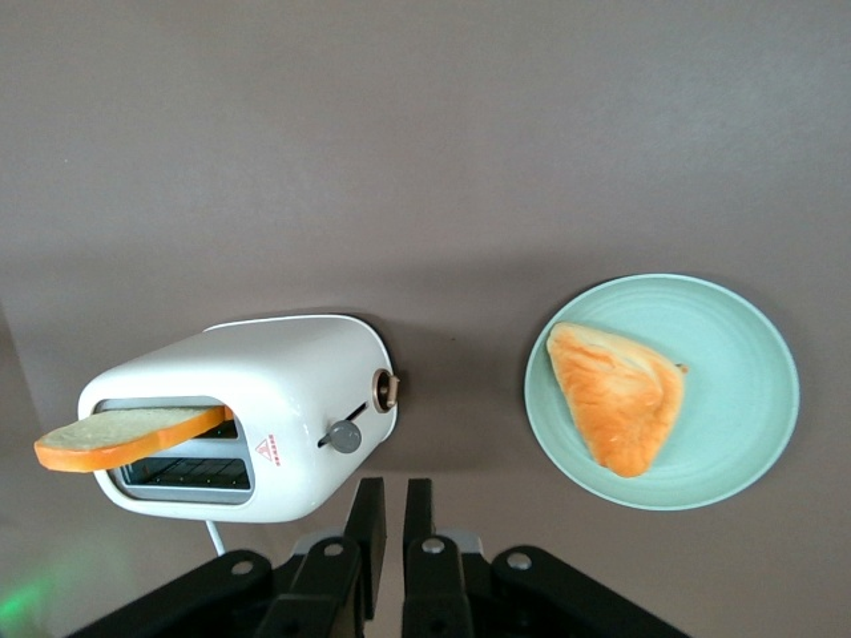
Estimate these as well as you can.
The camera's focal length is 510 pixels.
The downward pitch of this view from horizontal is 67 degrees.
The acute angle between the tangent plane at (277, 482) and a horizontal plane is 1 degree.
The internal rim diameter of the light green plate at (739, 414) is 19.2 cm.
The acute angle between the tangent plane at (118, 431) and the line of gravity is 1 degree.
